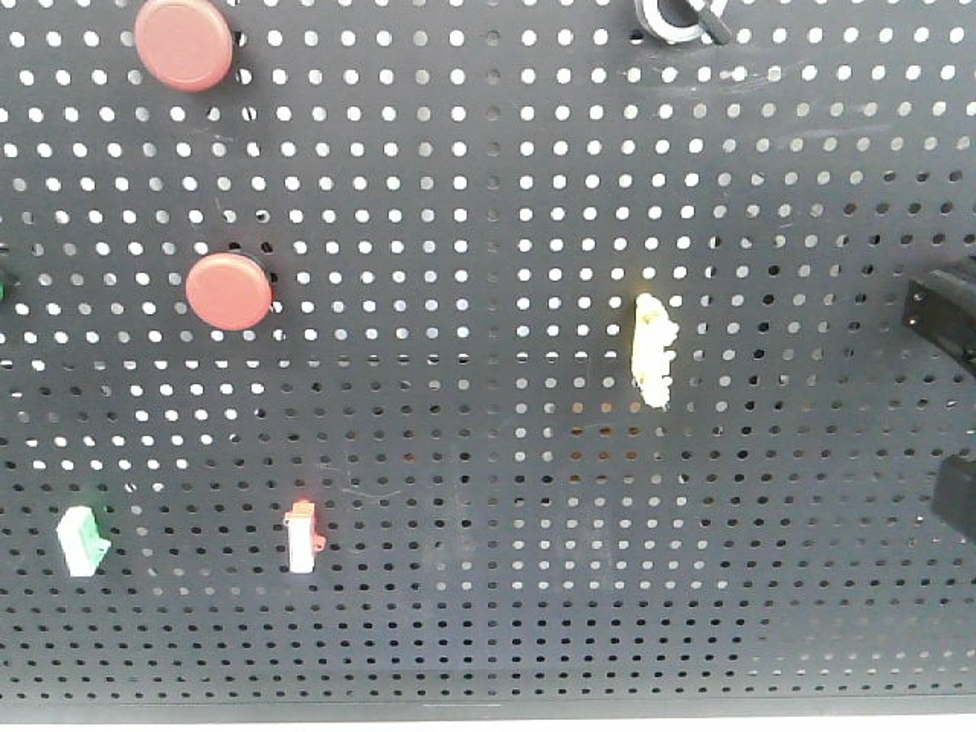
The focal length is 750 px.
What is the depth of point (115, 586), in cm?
46.5
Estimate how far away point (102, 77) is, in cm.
33.3
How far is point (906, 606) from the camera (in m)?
0.478
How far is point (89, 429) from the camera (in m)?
0.413
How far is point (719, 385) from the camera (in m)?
0.411
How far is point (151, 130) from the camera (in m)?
0.345
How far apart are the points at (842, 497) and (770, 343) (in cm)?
11.5
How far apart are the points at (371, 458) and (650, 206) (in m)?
0.204
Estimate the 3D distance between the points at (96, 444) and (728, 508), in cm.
36.3
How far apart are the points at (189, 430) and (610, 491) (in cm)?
24.0
